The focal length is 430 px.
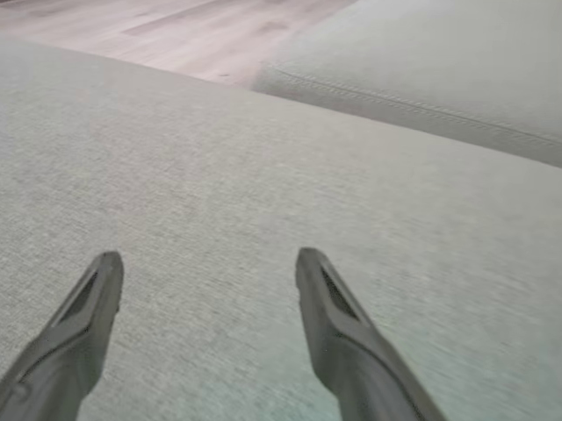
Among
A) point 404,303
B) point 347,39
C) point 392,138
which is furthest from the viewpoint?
point 347,39

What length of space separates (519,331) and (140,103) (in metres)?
0.249

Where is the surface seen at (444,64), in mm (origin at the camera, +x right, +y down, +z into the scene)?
(176, -160, 518)

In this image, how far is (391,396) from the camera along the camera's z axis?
2.75 inches

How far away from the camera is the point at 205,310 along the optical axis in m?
0.151

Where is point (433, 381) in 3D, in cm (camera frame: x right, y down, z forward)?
(4.8, 5.4, 14.5)

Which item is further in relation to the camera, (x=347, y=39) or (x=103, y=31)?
(x=103, y=31)

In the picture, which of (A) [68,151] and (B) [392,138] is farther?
(B) [392,138]

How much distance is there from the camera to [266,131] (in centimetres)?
28.0

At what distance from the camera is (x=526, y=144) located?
0.457 metres

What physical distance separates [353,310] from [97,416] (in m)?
0.083

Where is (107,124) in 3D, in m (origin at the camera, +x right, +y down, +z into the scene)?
(-0.108, -0.054, 0.258)

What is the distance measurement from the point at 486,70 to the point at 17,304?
520 mm

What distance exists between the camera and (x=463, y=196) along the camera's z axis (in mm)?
244

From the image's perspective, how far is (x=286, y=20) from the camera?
2.053 metres

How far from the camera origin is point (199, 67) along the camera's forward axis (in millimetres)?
1472

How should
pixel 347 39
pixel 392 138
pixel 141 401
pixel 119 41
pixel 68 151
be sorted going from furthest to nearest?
pixel 119 41 → pixel 347 39 → pixel 392 138 → pixel 68 151 → pixel 141 401

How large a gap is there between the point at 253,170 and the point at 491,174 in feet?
0.461

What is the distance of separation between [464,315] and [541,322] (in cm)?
2.9

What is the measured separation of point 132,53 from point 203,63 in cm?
27.2

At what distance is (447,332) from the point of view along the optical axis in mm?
162

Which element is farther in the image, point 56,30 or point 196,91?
point 56,30

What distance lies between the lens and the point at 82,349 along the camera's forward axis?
0.078 metres
